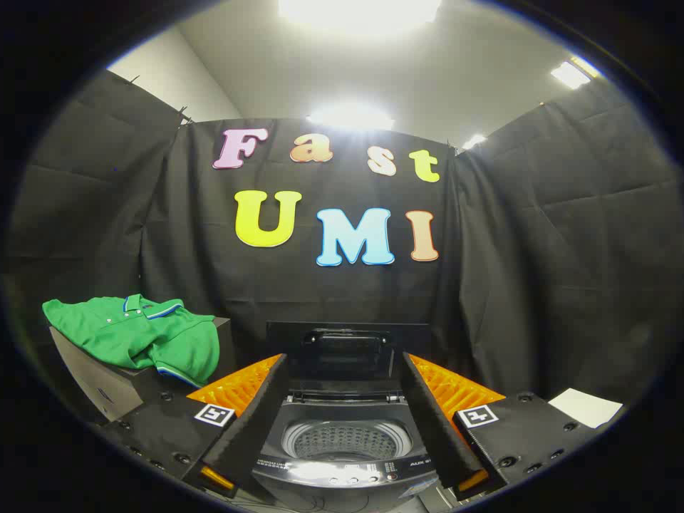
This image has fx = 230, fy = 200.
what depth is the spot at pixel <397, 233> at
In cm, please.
114.5
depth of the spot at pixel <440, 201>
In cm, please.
124.2
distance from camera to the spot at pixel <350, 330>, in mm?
462
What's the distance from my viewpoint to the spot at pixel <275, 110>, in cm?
241.3
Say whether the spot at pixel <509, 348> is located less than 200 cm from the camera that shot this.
Yes.
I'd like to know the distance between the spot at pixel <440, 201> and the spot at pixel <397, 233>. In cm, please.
38.9
